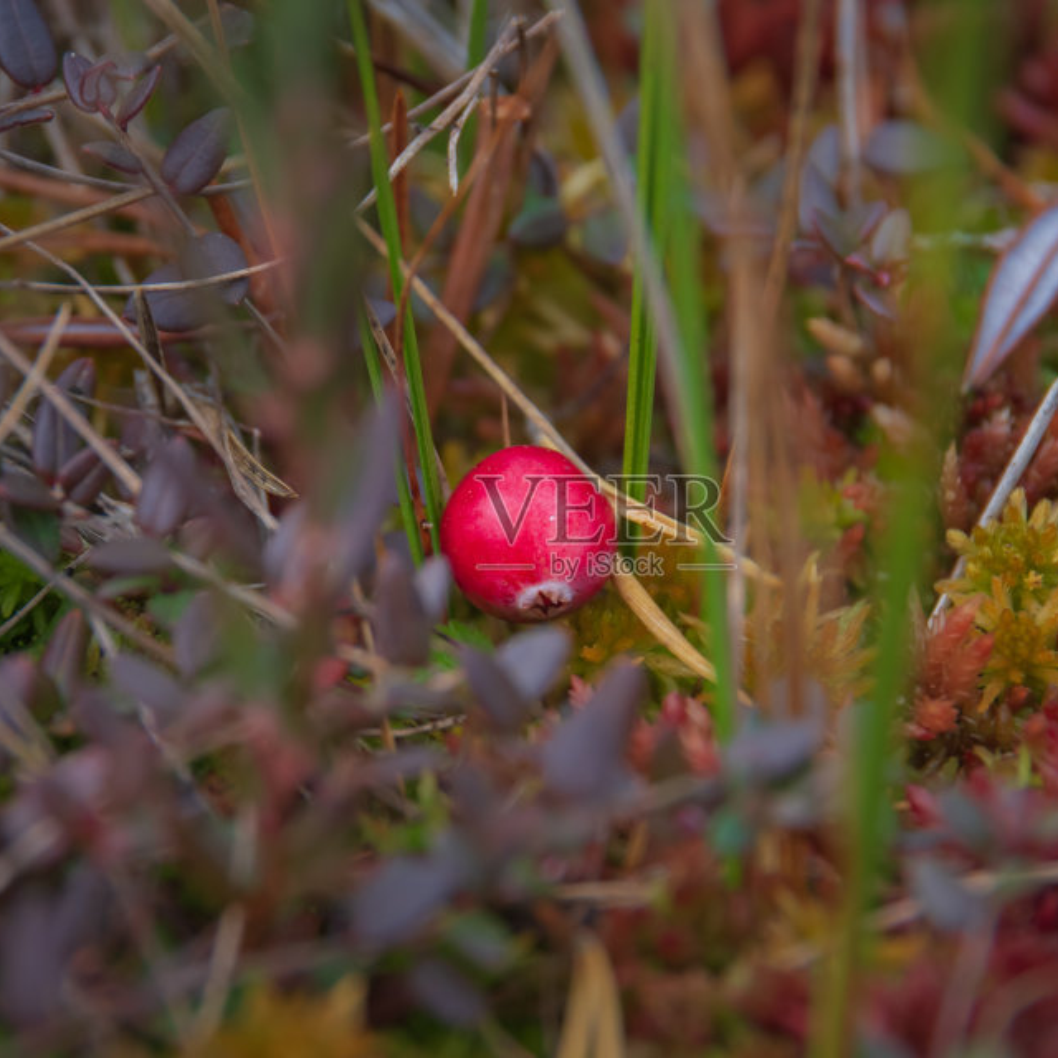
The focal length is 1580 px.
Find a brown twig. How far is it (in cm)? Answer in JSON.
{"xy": [1012, 475], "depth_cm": 10.7}
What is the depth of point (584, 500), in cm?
9.9
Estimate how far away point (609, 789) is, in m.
0.07
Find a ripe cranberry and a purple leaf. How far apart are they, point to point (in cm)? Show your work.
Ripe cranberry: pixel (528, 534), depth ≈ 9.7 cm
Purple leaf: pixel (1027, 285), depth ≈ 11.5 cm
Offset across the image ≈ 4.0 cm
Depth offset = 11.5 − 9.7 = 1.8 cm
Total distance = √(offset across the image² + depth offset²) = √(4.0² + 1.8²) = 4.4 cm
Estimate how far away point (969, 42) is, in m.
0.07
